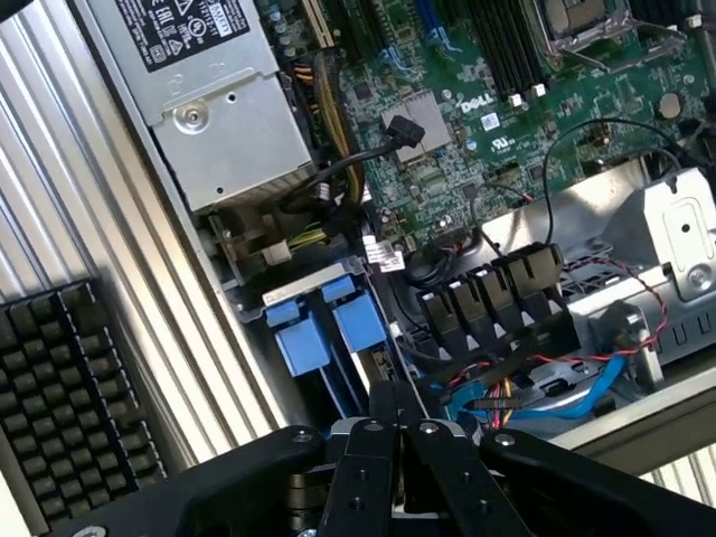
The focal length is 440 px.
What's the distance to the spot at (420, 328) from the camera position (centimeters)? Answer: 33.6
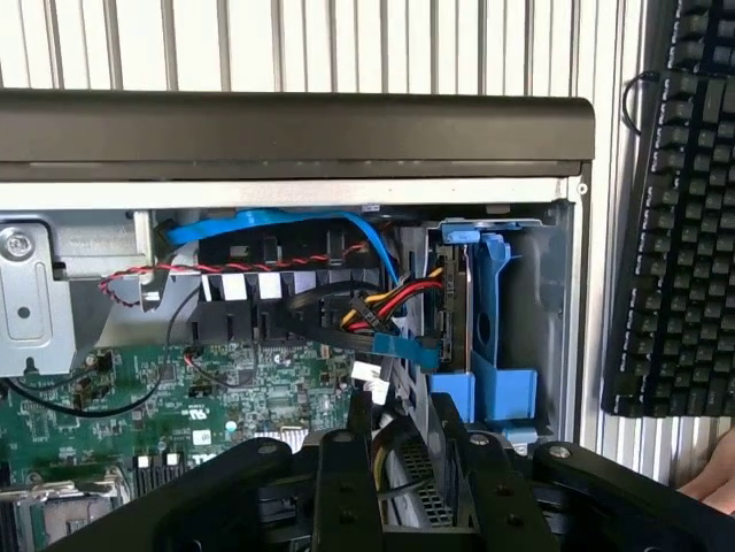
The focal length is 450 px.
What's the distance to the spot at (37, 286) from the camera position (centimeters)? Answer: 24.9
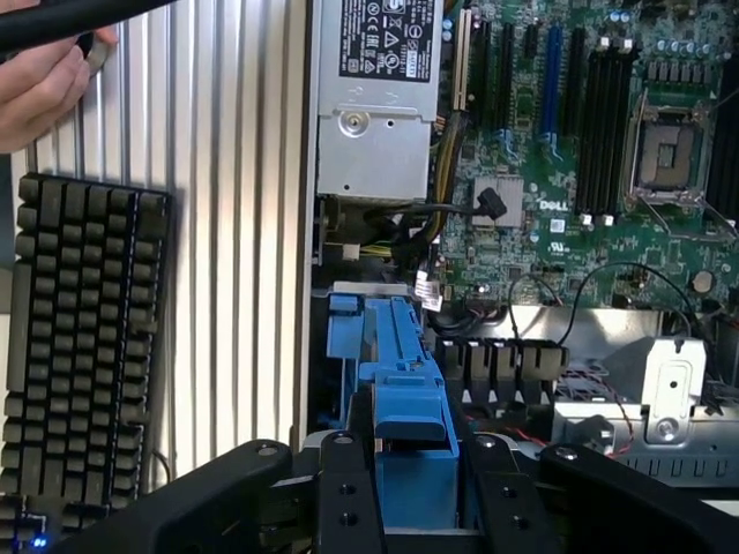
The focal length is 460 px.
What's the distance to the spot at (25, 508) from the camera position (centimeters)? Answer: 42.6
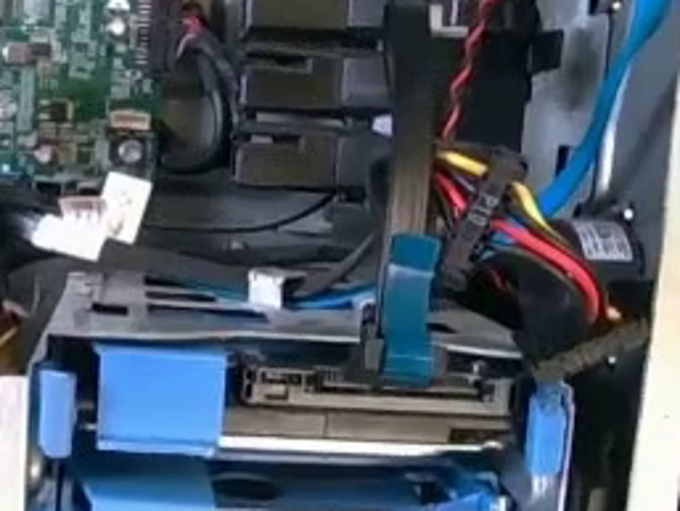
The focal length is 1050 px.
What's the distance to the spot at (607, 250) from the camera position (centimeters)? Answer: 25.0
